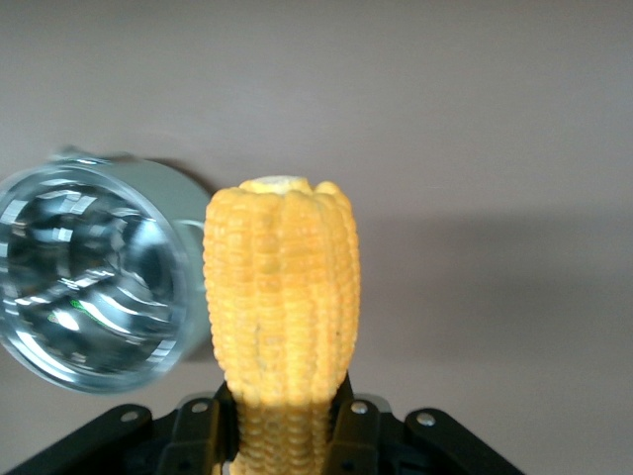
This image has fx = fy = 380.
> which is nearer, pixel x=576, y=62 or pixel x=122, y=422
pixel x=122, y=422
> Need to know the nearer one: pixel x=582, y=453 or pixel x=385, y=445.
pixel x=385, y=445
> At what distance from the camera does pixel x=137, y=241 appear?
about 42.5 centimeters
> Find the distance between pixel x=568, y=410 and the camera.
about 45.6 centimeters
> What's the range from the camera to pixel x=484, y=142?
about 41.3 centimeters
> In three-dimensional space, how far apart are pixel x=582, y=453 and pixel x=484, y=142?
about 39.7 centimeters
> Find the distance between pixel x=568, y=410 and pixel x=576, y=62.
about 39.3 centimeters
